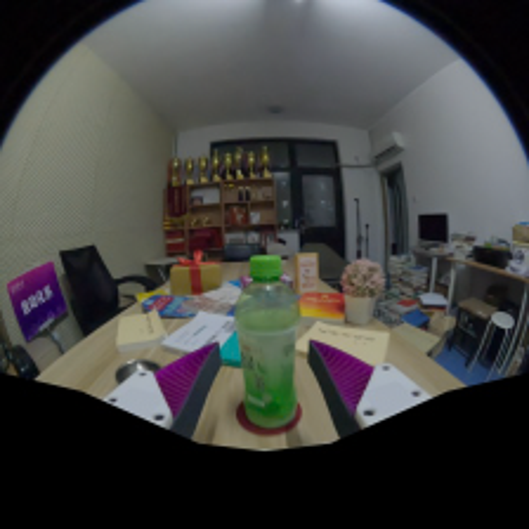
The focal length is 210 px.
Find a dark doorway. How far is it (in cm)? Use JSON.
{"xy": [315, 190], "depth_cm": 337.9}
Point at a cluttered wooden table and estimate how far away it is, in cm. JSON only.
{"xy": [107, 355], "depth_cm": 30.9}
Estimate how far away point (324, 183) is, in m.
3.363
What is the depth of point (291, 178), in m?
3.326
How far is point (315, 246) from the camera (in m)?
2.746
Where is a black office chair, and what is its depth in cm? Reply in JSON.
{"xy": [100, 286], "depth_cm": 115.3}
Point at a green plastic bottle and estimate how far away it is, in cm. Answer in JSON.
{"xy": [270, 350], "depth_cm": 15.5}
